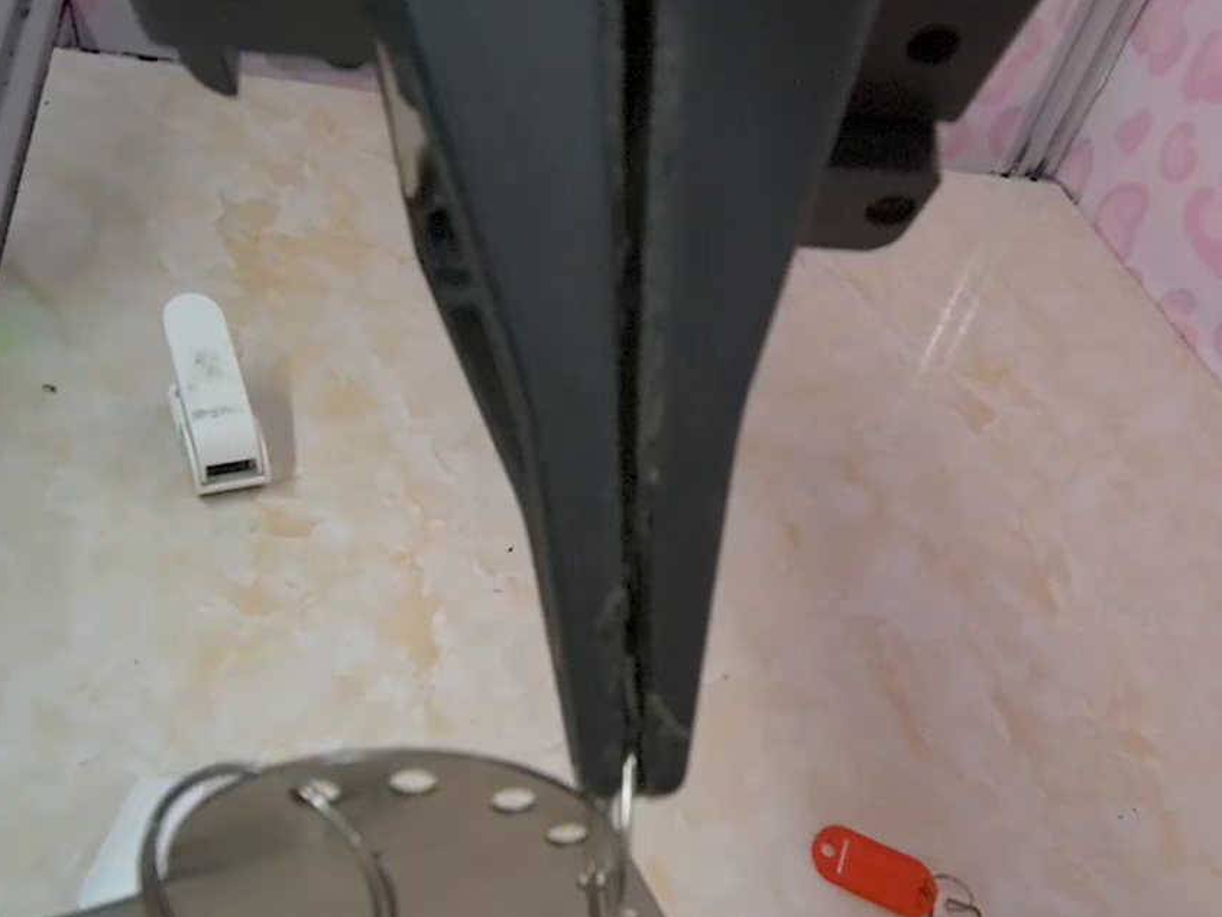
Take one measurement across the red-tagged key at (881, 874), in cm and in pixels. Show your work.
Real size ≈ 4.7 cm
Opposite edges: (815, 844), (933, 898)
Apparent size = √((933 - 815)² + (898 - 844)²) = 130 px
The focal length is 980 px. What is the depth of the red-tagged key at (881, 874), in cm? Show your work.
Depth = focal length · real size / apparent size = 980 · 4.7 / 130 = 35.4 cm
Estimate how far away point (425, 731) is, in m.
0.350
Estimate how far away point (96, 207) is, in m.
0.474
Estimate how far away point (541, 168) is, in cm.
8.0
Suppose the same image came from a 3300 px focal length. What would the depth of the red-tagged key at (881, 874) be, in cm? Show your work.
Depth = focal length · real size / apparent size = 3300 · 4.7 / 130 = 119.3 cm
